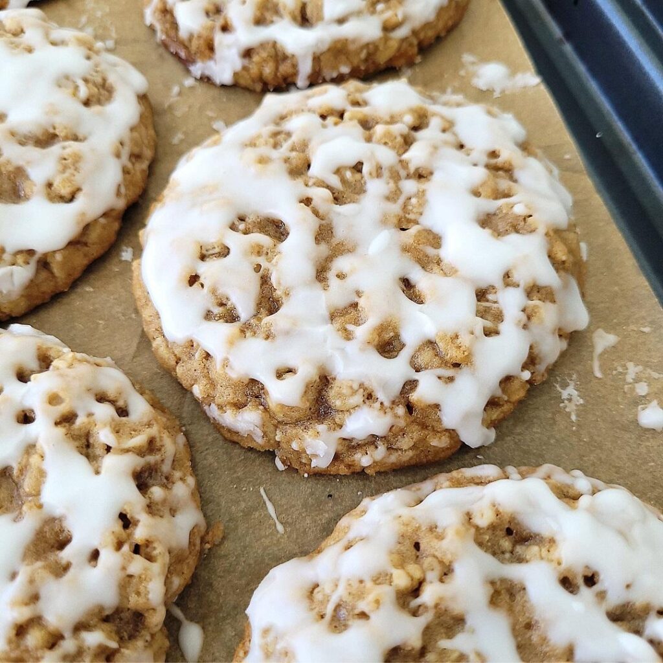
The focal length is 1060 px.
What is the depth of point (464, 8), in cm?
25.0
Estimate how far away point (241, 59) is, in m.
0.236
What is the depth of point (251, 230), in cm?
20.3
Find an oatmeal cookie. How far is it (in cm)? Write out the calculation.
Location: (362, 274)
Endpoints: (137, 301), (578, 251)
Span in the image = √((578 - 137)² + (301 - 251)²) = 444 px
Real span ≈ 8.3 cm
Distance from the camera = focal length · real span / span in the image = 1060 · 8.3 / 444 = 19.8 cm
